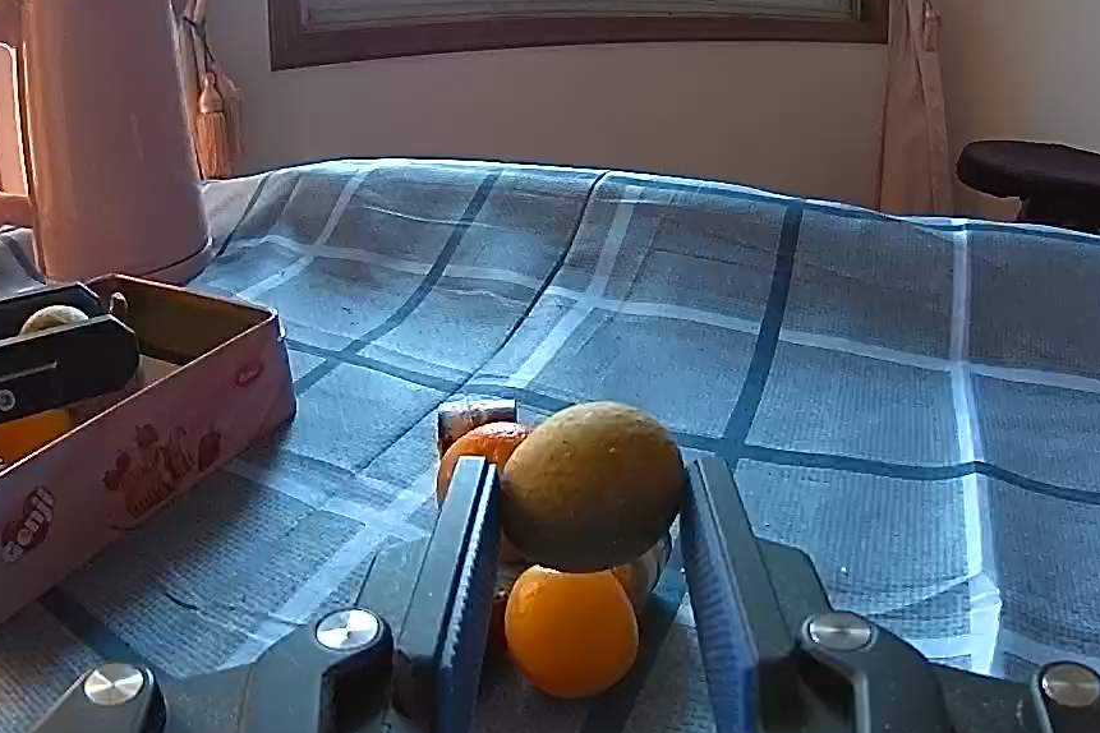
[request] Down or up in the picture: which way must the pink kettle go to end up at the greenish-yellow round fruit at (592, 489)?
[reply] down
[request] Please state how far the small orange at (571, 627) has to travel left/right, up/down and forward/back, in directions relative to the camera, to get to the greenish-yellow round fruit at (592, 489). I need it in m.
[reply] right 0.004 / up 0.060 / back 0.079
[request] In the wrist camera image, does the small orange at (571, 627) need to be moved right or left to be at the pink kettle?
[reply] left
